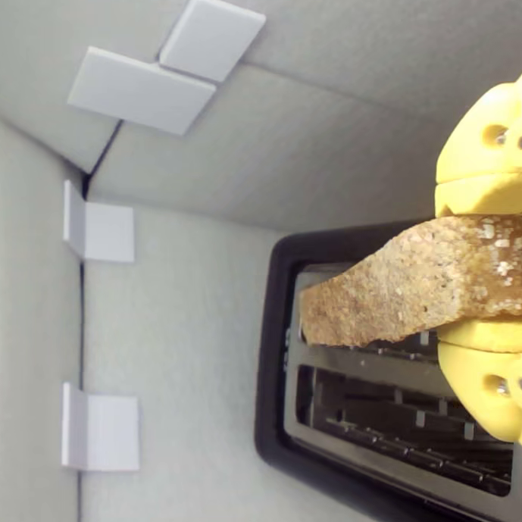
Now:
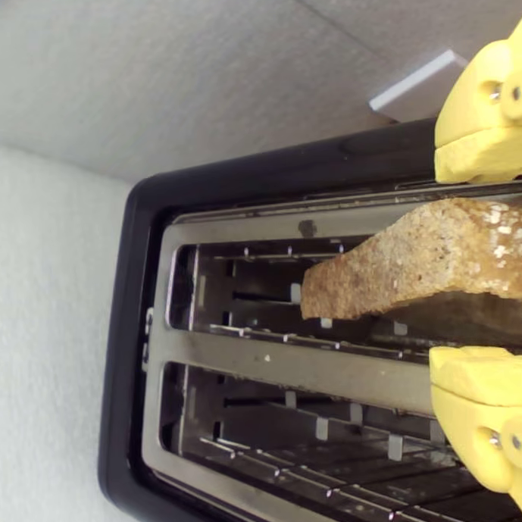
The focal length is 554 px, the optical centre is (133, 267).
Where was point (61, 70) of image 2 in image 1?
[225, 164]
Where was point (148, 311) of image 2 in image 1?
[287, 330]
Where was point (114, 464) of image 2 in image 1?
[265, 432]
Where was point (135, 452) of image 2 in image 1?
[279, 424]
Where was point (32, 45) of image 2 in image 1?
[206, 153]
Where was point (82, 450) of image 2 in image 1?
[242, 425]
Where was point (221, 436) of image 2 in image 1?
[343, 419]
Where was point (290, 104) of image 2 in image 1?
[402, 172]
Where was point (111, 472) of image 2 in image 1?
[263, 439]
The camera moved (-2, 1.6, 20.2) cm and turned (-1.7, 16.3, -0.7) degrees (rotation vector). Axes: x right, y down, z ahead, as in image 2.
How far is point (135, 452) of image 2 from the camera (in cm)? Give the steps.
In image 1: (279, 424)
Lens distortion: small
Corrected for the turn = (279, 424) rotated by (1.7, -16.3, 0.7) degrees = (116, 402)
Parallax in y = 402 - 452 = -50 px
Pixels from centre = 402 - 267 = 135 px
Depth = (focal length * move down - pixels from centre * move ahead) / parallax = (554 * 1.6 - 135 * 20.2) / (-50) = (886.4 - 2727) / (-50) = -1840.6 / (-50) = 36.8 cm
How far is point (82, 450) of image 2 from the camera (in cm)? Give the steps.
In image 1: (242, 425)
Lens distortion: small
Corrected for the turn = (242, 425) rotated by (1.7, -16.3, 0.7) degrees = (81, 405)
Parallax in y = 405 - 450 = -45 px
Pixels from centre = 405 - 267 = 138 px
Depth = (focal length * move down - pixels from centre * move ahead) / parallax = (554 * 1.6 - 138 * 20.2) / (-45) = (886.4 - 2787.6) / (-45) = -1901.2 / (-45) = 42.2 cm
